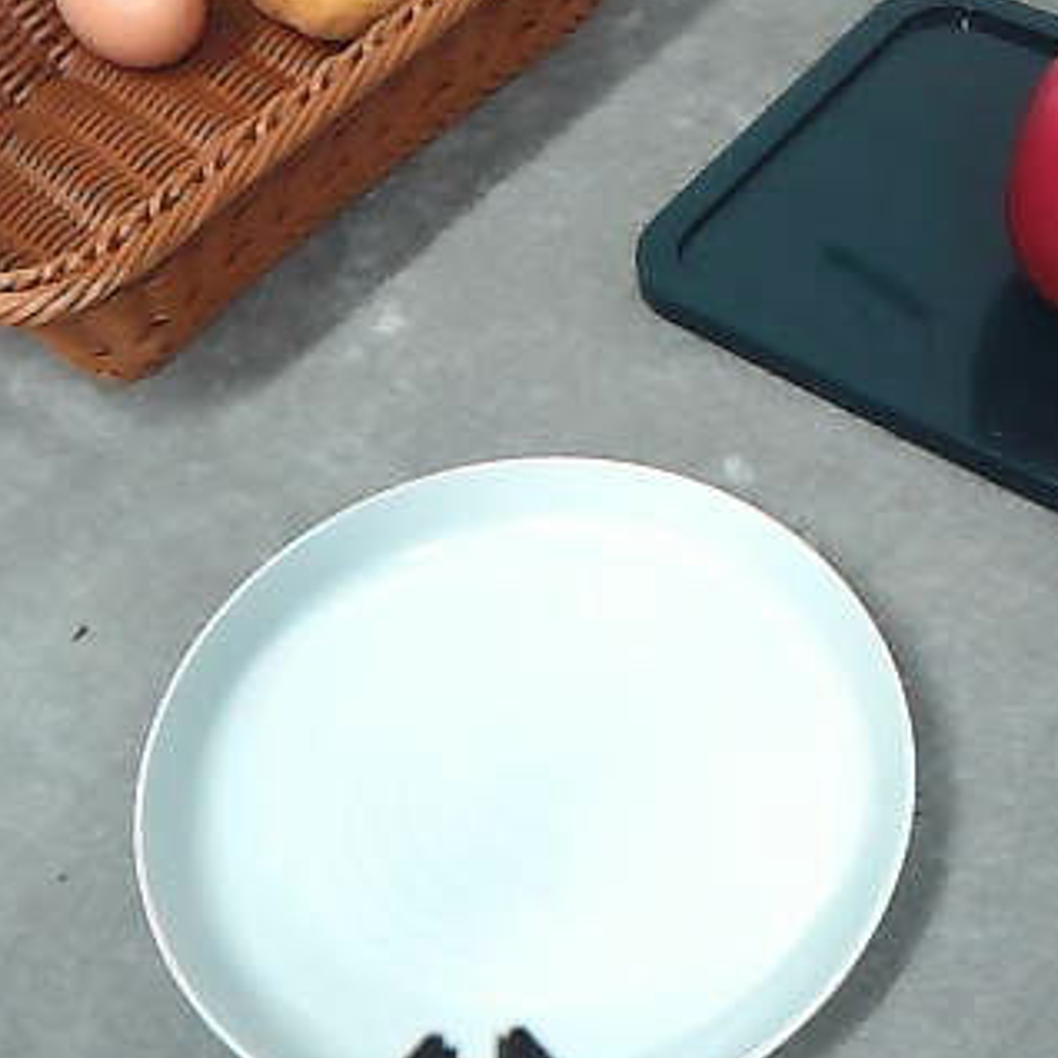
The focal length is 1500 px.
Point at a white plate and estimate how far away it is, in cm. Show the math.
Position in the image: (543, 750)
Edges: (139, 850), (911, 745)
Size in the image = sqrt((911 - 139)**2 + (850 - 745)**2) = 779 px
True size ~ 18.4 cm
Depth = focal length * true size / size in the image = 1500 * 18.4 / 779 = 35.4 cm
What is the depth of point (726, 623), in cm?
38.2
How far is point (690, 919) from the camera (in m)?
0.344
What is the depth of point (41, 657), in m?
0.423
